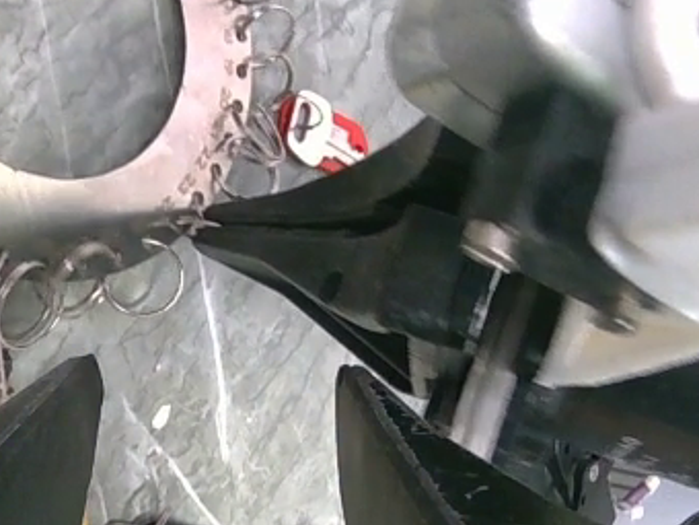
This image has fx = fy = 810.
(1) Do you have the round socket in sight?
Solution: No
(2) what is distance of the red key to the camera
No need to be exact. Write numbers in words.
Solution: Two hundred ninety-two millimetres
